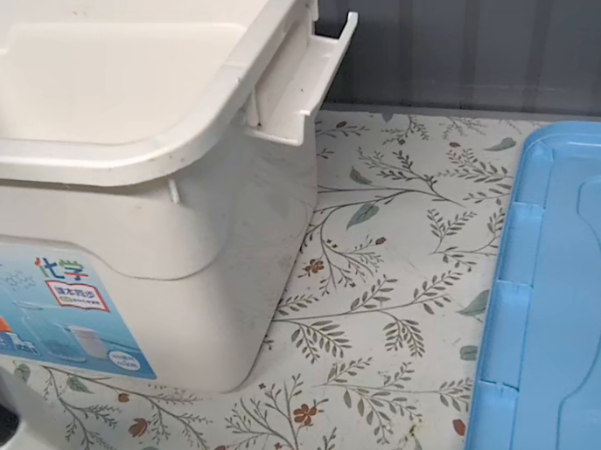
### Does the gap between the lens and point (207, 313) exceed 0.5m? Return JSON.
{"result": false}

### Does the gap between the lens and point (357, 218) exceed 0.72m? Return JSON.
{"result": false}

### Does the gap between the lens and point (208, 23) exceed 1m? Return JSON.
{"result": false}

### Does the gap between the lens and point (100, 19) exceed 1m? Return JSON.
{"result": false}

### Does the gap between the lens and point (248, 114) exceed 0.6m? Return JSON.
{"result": false}

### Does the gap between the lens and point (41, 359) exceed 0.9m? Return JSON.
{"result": false}

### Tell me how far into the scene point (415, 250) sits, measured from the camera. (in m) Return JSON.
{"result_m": 0.407}

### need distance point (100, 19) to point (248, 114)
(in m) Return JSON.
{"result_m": 0.235}

